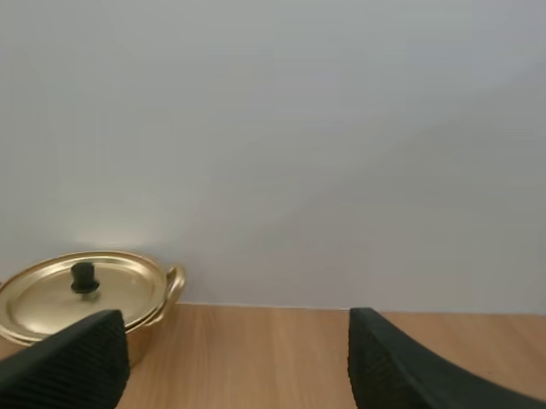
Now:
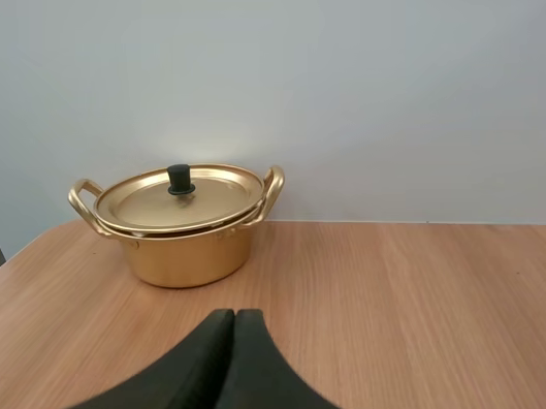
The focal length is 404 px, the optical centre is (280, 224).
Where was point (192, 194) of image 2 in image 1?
[95, 292]
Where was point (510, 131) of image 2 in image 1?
[382, 238]
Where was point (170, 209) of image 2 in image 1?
[71, 309]
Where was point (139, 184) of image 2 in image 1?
[41, 273]
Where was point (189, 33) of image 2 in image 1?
[102, 136]
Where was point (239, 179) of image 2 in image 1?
[145, 271]
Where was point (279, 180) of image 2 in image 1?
[181, 280]
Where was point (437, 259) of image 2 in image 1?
[319, 349]
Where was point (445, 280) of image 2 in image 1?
[323, 372]
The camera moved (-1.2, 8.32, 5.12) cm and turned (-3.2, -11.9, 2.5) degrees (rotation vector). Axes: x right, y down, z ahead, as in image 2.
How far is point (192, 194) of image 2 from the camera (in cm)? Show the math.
Match in image 1: (95, 292)
Lens distortion: small
With the camera's turn undone = (95, 292) rotated by (3.2, 11.9, -2.5) degrees = (192, 271)
Parallax in y = 271 - 194 = 77 px
Pixels from centre = 271 - 224 = 47 px
Depth = (focal length * move down - pixels from centre * move ahead) / parallax = (404 * 8.32 - 47 * 5.12) / 77 = (3361.28 - 240.64) / 77 = 3120.64 / 77 = 40.5 cm
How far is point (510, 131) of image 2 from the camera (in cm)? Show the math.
Match in image 1: (382, 238)
Lens distortion: small
With the camera's turn undone = (382, 238) rotated by (3.2, 11.9, -2.5) degrees = (478, 209)
Parallax in y = 209 - 131 = 78 px
Pixels from centre = 209 - 224 = -15 px
Depth = (focal length * move down - pixels from centre * move ahead) / parallax = (404 * 8.32 - (-15) * 5.12) / 78 = (3361.28 - (-76.8)) / 78 = 3438.08 / 78 = 44.1 cm
